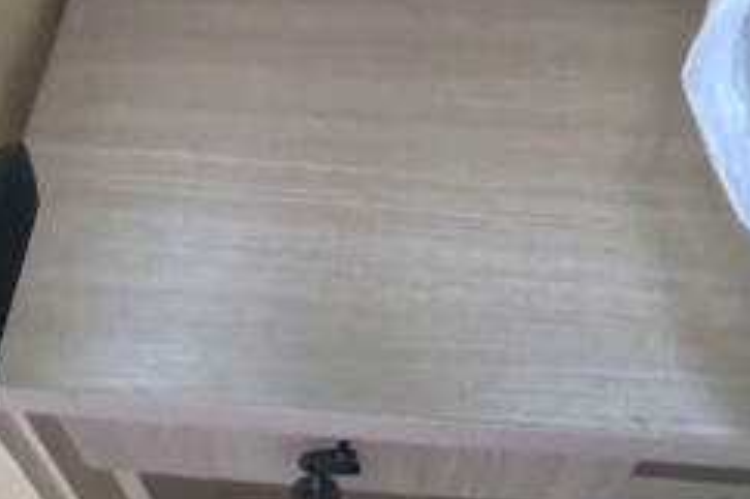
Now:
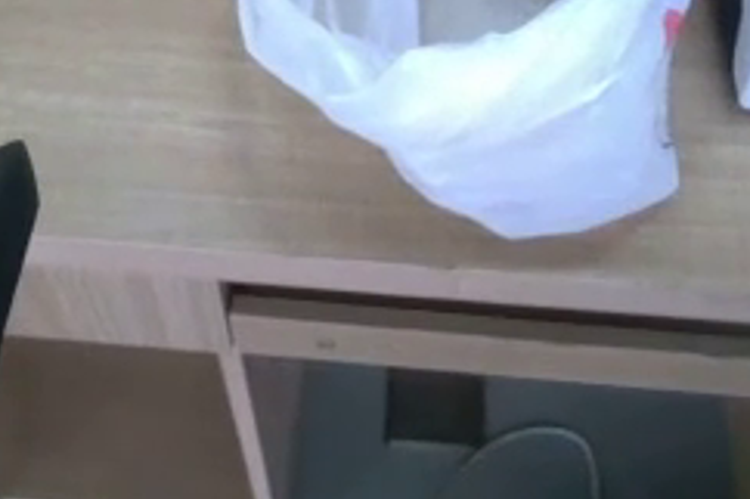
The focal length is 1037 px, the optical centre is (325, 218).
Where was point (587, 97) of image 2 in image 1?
out of view
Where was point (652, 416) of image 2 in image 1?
out of view
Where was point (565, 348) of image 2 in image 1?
out of view
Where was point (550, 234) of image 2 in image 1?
out of view
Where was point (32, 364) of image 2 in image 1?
hidden
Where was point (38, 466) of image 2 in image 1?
out of view
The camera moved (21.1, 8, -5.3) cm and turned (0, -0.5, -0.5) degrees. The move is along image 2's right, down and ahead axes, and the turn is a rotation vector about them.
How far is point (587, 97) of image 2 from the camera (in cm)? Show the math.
In image 1: out of view, so can't triangulate
Depth ~ 43.0 cm
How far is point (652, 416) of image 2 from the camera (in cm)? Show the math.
In image 1: out of view, so can't triangulate
Depth ~ 118.5 cm
